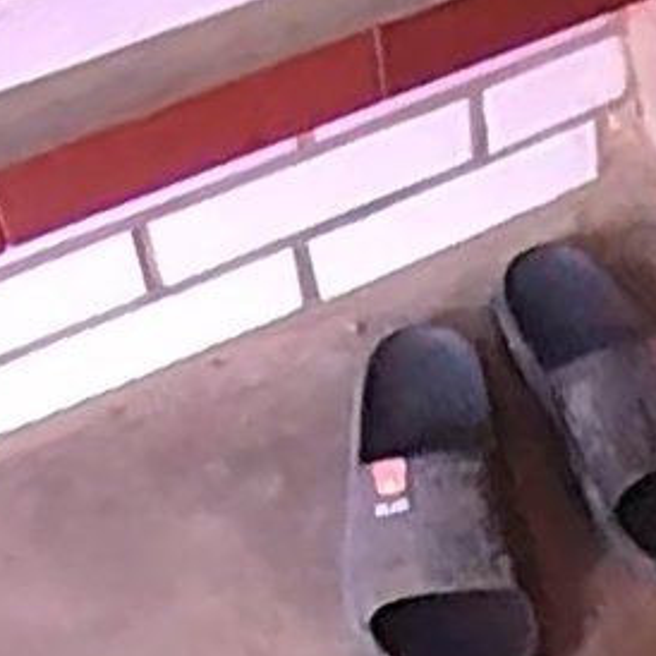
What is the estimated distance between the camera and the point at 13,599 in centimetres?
102.1

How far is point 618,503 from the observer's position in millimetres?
936

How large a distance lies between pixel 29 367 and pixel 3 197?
188 mm

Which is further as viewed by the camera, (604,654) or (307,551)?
(307,551)

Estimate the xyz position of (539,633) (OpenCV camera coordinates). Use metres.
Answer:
(0.120, 0.172, 0.910)

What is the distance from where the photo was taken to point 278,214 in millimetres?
1059

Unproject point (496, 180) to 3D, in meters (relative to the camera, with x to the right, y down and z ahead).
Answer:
(0.121, -0.105, 1.126)

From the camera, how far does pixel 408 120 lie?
1.051 m

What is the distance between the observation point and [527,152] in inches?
44.04

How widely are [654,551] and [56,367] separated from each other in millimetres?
402

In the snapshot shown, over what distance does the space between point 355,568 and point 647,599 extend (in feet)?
0.555

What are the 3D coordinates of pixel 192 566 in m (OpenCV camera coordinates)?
(-0.084, 0.148, 1.016)

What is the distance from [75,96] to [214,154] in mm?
87

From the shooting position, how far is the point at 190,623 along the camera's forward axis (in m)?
0.999

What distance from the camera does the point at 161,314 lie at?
1065 millimetres

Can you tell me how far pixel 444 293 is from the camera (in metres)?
1.134

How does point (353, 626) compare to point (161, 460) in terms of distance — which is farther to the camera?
point (161, 460)

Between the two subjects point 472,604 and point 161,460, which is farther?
point 161,460

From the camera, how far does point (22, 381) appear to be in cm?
104.9

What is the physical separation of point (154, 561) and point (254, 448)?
3.79 inches

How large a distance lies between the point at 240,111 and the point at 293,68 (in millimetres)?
40
